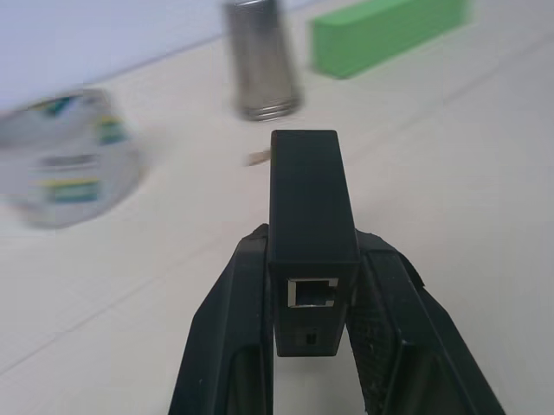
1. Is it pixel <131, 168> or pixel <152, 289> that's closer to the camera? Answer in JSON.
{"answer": "pixel <152, 289>"}
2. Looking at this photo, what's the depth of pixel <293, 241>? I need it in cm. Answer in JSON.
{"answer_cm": 7.2}
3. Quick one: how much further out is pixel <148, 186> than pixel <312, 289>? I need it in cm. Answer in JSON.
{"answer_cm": 19.2}
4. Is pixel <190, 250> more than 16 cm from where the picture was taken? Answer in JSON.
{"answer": true}
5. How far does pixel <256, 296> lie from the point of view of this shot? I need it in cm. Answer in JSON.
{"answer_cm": 6.3}
